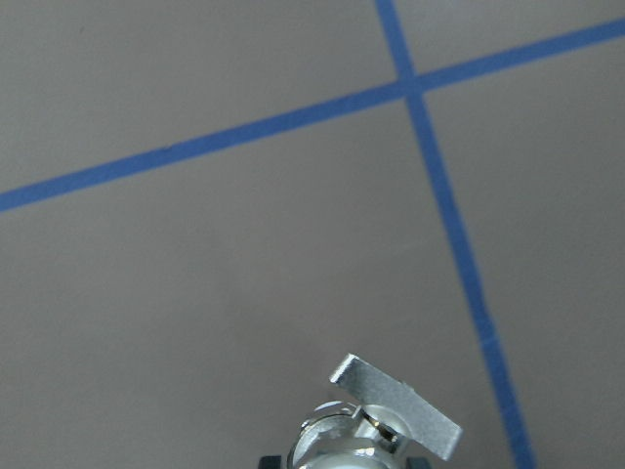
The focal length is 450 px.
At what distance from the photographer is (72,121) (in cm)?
25.2

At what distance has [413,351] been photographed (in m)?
0.236

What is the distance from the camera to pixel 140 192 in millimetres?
248

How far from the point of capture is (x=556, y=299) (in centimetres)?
23.8

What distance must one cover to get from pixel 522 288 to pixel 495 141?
0.265 ft

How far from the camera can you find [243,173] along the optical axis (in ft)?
0.814

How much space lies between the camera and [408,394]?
0.209 metres

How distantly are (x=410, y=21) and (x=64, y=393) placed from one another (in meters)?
0.276

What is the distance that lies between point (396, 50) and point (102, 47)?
0.167 metres

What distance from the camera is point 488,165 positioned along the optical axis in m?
0.246

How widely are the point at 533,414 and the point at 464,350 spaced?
0.156ft

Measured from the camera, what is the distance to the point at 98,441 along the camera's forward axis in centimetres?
23.4

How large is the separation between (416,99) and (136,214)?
166 mm

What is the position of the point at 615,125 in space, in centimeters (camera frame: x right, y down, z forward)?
(16.6, -6.1, 24.8)

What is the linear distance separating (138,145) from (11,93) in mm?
80

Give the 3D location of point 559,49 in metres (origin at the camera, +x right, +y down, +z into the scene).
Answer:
(0.138, -0.105, 0.252)

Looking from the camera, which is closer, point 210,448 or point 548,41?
point 210,448

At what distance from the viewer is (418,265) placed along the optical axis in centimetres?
24.1

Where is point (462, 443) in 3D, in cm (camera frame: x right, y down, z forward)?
(7.7, 10.6, 23.2)
